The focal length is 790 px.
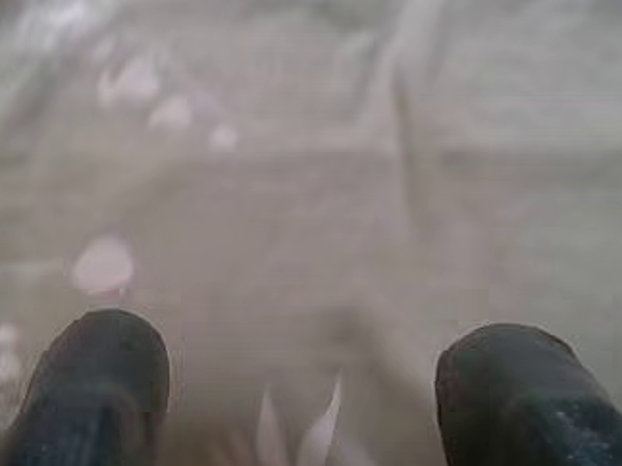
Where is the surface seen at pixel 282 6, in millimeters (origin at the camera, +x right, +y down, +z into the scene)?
(-12, -91, 323)

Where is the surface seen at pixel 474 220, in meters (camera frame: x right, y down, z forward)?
(0.060, -0.004, 0.297)

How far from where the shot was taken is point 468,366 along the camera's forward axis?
95 millimetres

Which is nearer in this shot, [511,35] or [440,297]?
[440,297]

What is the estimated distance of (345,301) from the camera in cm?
28.2

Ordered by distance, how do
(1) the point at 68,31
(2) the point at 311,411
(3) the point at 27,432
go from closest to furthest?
(3) the point at 27,432, (2) the point at 311,411, (1) the point at 68,31

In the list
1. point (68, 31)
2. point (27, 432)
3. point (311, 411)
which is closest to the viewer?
point (27, 432)

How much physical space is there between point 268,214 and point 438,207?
0.064 meters

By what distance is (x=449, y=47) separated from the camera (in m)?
0.323

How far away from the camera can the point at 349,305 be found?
282mm

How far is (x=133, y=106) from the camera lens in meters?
0.302

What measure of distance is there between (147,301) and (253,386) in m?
0.049

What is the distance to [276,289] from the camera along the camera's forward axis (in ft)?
0.923

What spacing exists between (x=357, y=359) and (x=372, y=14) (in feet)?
0.464

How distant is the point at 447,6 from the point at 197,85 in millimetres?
107

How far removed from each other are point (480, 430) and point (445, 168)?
0.734 ft

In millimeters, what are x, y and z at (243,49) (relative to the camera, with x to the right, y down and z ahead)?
(-27, -72, 315)

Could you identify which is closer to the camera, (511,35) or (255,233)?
(255,233)

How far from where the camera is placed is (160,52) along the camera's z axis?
0.311 meters

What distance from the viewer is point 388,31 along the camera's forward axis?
0.323 meters

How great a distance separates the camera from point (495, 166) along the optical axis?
306mm

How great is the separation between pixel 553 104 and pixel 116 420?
0.280m

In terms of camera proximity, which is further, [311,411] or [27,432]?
[311,411]
